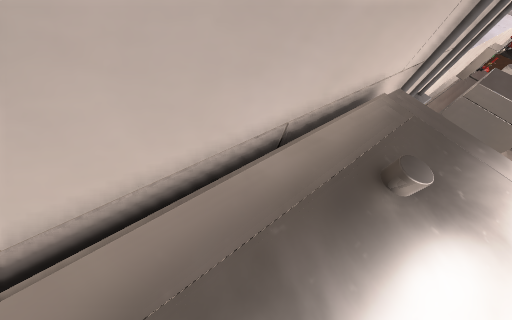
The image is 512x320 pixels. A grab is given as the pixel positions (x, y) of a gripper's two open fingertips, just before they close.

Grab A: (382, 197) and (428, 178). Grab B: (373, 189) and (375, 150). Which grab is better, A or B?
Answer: A

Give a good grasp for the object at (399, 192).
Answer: [[380, 159], [422, 201]]

